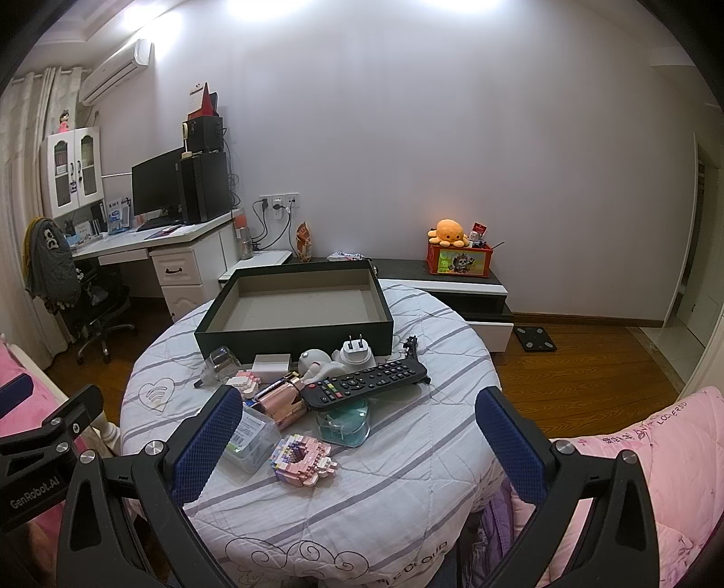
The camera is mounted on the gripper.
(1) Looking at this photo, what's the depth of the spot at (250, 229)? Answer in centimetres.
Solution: roughly 158.1 cm
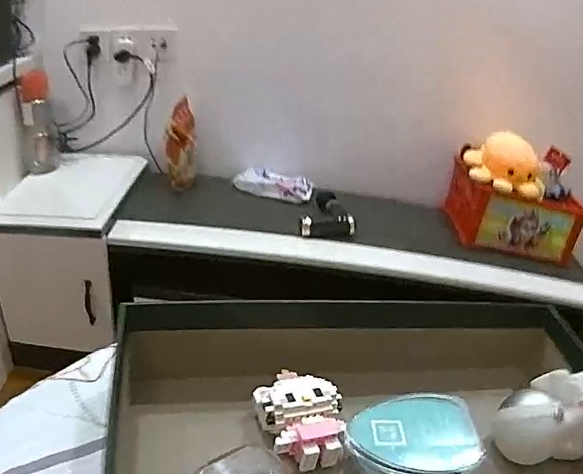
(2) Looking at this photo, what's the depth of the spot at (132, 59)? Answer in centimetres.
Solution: roughly 120.7 cm
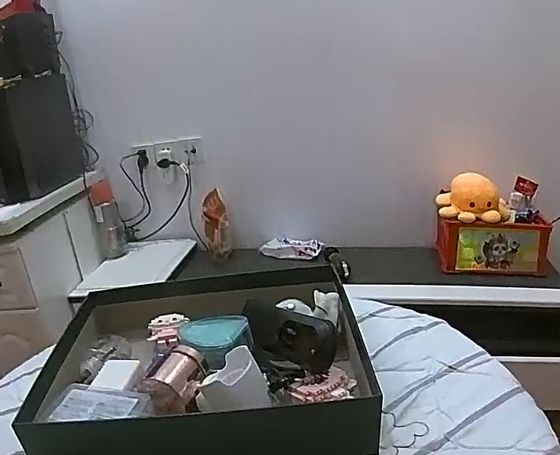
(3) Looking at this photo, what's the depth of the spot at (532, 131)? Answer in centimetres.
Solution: roughly 138.6 cm
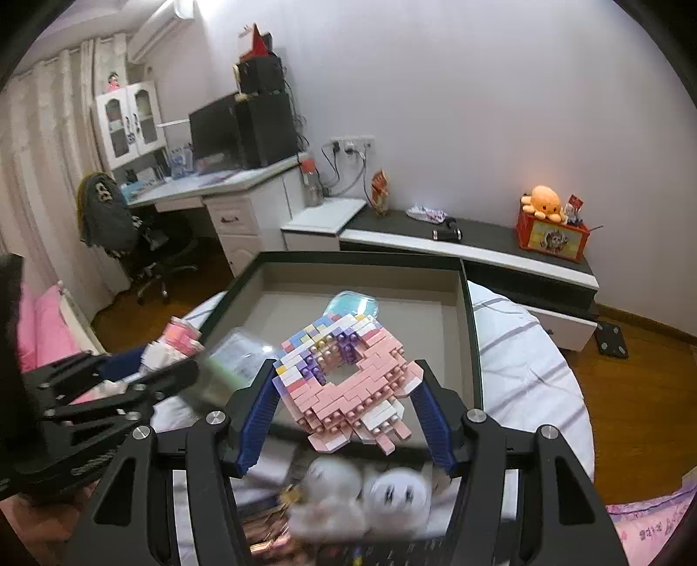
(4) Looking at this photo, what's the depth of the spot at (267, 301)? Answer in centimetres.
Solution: roughly 36.9 cm
